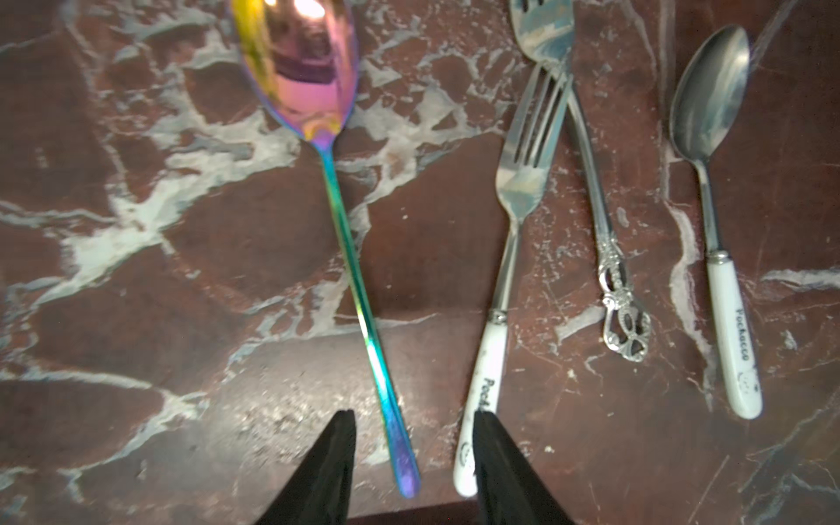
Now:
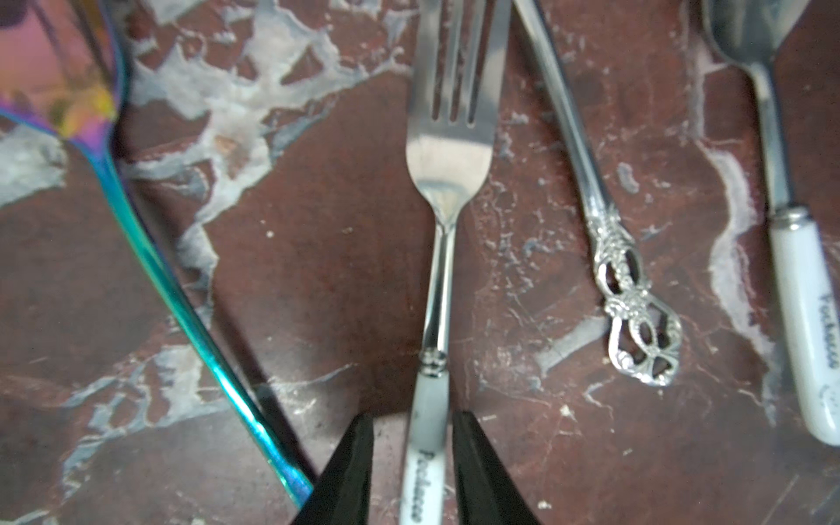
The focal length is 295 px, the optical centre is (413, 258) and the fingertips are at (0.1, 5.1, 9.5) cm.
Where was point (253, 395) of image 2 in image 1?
[372, 324]
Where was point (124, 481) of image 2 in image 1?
[266, 377]
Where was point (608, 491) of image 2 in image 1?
[595, 445]
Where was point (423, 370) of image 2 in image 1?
[493, 320]
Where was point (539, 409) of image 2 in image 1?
[553, 369]
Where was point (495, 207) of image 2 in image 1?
[542, 222]
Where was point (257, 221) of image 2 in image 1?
[399, 207]
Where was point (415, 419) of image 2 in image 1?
[482, 356]
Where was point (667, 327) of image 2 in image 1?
[641, 320]
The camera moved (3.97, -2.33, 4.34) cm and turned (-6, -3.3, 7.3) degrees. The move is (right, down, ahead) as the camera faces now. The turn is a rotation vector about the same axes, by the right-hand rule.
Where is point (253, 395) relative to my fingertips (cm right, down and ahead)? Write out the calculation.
Same point in image 1: (372, 324)
Lens distortion: small
With the camera's turn undone = (372, 324) rotated by (6, 3.3, -7.3) degrees = (396, 295)
Shift in x = 396 − 253 = 143 px
Pixels from centre = 396 − 413 = -17 px
Depth = (focal length × move right − pixels from centre × move ahead) ÷ shift = (295 × 3.97 − (-17) × 4.34) ÷ 143 = (1171.15 − (-73.78)) ÷ 143 = 1244.93 ÷ 143 = 8.7 cm
Right of the camera ≈ -4.7 cm
Down from the camera ≈ 3.8 cm
Offset = (right, down, depth) − fingertips = (-4.7, 3.8, 8.7) − (0.1, 5.1, 9.5) = (-4.8, -1.3, -0.8) cm
If I closed now, would that point be between the fingertips? maybe
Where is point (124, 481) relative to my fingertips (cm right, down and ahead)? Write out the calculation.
Same point in image 1: (266, 377)
Lens distortion: small
With the camera's turn undone = (266, 377) rotated by (6, 3.3, -7.3) degrees = (305, 355)
Shift in x = 305 − 124 = 181 px
Pixels from centre = 305 − 413 = -108 px
Depth = (focal length × move right − pixels from centre × move ahead) ÷ shift = (295 × 3.97 − (-108) × 4.34) ÷ 181 = (1171.15 − (-468.72)) ÷ 181 = 1639.87 ÷ 181 = 9.1 cm
Right of the camera ≈ -8.9 cm
Down from the camera ≈ 6.4 cm
Offset = (right, down, depth) − fingertips = (-8.9, 6.4, 9.1) − (0.1, 5.1, 9.5) = (-9.0, 1.3, -0.4) cm
If I closed now, would that point be between the fingertips? no
